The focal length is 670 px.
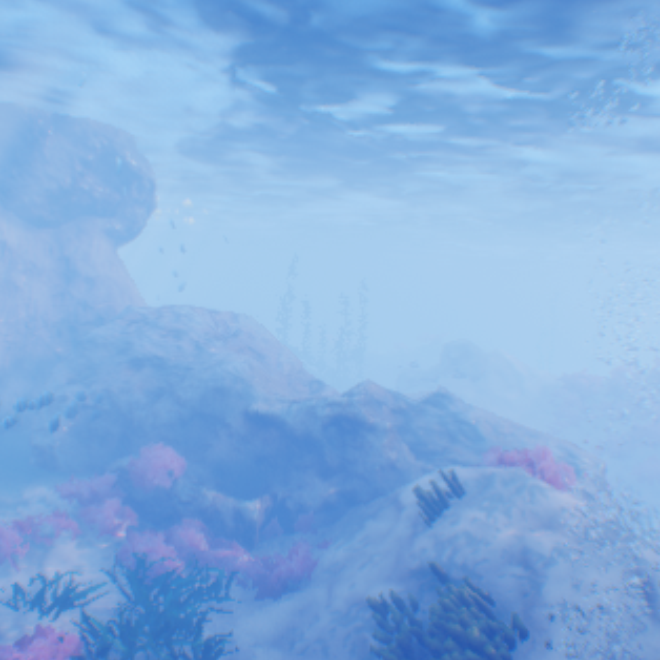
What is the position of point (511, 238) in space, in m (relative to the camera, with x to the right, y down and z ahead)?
(15.65, -8.07, 61.09)

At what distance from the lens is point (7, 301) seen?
76.6 feet

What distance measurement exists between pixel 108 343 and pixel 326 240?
5689 centimetres

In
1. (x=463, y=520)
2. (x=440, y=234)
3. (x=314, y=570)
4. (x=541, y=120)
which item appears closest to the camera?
(x=463, y=520)

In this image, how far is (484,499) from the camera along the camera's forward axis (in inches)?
501

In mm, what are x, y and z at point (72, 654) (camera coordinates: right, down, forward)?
(-4172, 5212, 10446)

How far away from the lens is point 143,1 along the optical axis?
14955mm

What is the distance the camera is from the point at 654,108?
21.1 metres

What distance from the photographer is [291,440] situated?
1737cm

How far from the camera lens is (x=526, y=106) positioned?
70.6 feet

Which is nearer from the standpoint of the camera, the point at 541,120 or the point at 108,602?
the point at 108,602

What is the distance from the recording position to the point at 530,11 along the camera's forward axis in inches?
580

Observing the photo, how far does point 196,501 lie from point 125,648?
5.38 metres

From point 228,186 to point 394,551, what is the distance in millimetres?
32331

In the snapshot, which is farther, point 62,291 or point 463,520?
point 62,291

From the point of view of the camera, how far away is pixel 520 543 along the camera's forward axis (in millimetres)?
11536

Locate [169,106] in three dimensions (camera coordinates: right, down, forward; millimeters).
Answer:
(-5880, -8046, 23718)

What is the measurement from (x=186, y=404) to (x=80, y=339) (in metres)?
7.73

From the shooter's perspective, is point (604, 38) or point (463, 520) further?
point (604, 38)

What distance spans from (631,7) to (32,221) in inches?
800

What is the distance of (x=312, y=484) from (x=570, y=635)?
8.22 metres

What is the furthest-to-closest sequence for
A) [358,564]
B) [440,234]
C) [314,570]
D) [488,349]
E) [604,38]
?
[440,234], [488,349], [604,38], [314,570], [358,564]

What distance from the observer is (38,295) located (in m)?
24.1
